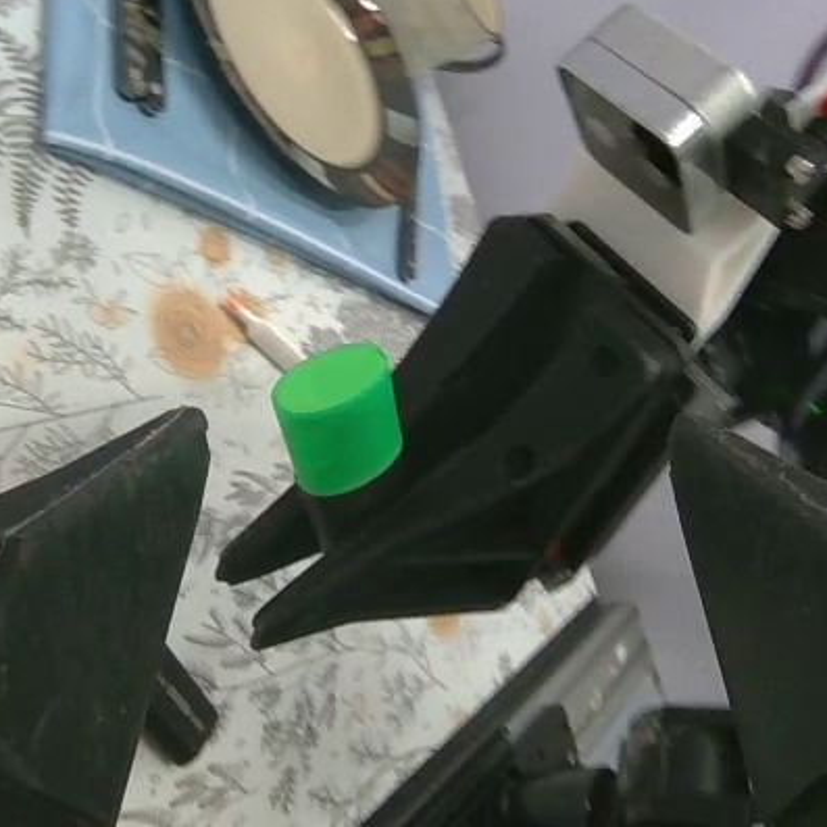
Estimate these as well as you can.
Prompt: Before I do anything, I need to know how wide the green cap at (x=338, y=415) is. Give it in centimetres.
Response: roughly 2.5 centimetres

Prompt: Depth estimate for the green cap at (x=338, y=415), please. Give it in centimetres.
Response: roughly 16.7 centimetres

